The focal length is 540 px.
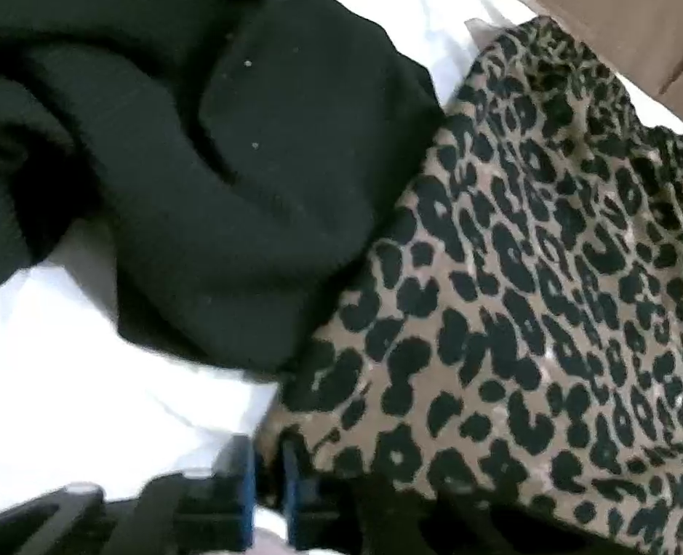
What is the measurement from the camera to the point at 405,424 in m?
0.18

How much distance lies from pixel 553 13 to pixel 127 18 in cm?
51.8

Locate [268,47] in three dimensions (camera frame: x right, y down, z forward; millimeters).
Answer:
(-25, -85, 186)

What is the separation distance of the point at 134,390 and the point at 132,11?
11.4cm

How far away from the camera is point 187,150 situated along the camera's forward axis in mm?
158

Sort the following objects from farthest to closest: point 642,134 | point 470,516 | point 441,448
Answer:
point 642,134, point 441,448, point 470,516

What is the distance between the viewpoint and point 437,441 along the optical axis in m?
0.18

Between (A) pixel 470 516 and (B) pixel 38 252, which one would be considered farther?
(B) pixel 38 252

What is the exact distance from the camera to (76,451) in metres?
0.13

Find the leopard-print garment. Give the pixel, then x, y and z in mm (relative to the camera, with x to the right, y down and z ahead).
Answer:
[595, 305], at (130, 12, 254)

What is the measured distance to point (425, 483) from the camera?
17.1 cm

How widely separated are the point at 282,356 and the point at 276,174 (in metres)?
0.06

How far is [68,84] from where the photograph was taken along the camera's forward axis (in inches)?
4.84

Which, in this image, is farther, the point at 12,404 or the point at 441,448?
the point at 441,448

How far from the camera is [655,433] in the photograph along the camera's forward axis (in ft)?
0.78

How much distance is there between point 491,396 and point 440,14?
25.4cm

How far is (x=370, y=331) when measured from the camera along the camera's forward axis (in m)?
0.18

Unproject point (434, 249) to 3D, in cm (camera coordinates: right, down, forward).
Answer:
(3.5, -1.1, 20.3)
